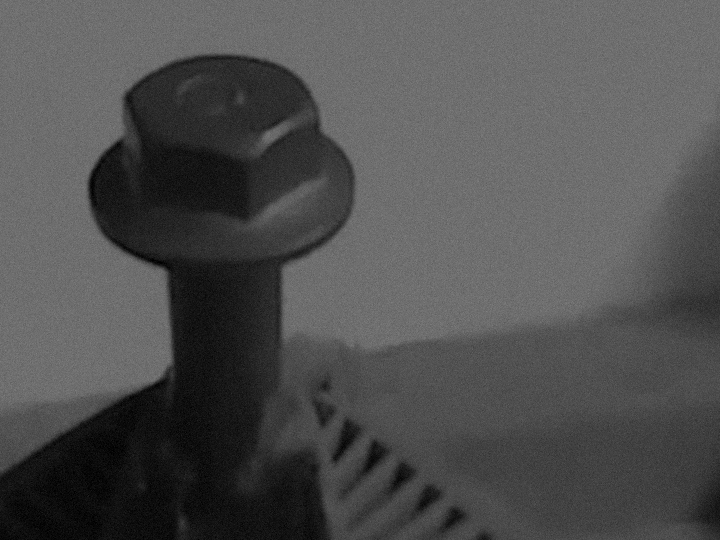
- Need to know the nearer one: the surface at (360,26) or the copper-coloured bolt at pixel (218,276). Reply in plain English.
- The copper-coloured bolt at pixel (218,276) is closest.
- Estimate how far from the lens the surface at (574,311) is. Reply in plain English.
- Depth: 679 mm.
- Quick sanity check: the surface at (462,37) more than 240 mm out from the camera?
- Yep
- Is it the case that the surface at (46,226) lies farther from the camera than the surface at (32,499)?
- Yep
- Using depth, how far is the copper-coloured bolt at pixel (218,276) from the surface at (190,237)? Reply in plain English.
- Just about 4 mm.
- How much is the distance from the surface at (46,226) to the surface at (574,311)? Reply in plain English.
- They're about 292 mm apart.
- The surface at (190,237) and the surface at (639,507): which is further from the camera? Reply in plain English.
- The more distant is the surface at (639,507).
